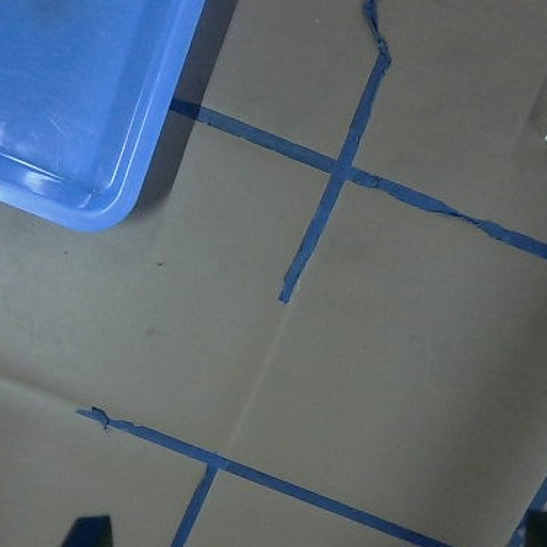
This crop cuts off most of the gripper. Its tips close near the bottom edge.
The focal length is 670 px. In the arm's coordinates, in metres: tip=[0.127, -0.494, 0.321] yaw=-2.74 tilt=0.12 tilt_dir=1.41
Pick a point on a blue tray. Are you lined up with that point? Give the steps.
Blue tray: pixel (8, 66)
Going straight down, the gripper lands at: (311, 279)
Error right in the image ≈ -0.204 m
Error up in the image ≈ 0.150 m
Image right, in the arm's axes = (cos(yaw), sin(yaw)) = (cos(-2.74), sin(-2.74)) = (-0.920, -0.391)
Image up, in the arm's axes = (-sin(yaw), cos(yaw)) = (0.391, -0.920)
Move = error right × image right + error up × image up = -0.204 × (-0.920, -0.391) + 0.150 × (0.391, -0.920) = (0.246, -0.058) m
Target = tip + move = (0.127, -0.494) + (0.246, -0.058) = (0.373, -0.552) m
Length of the move = √(0.246² + (-0.058)²) = 0.253 m
Lined up (within 0.02 m)? 0.253 ≥ 0.02, so no
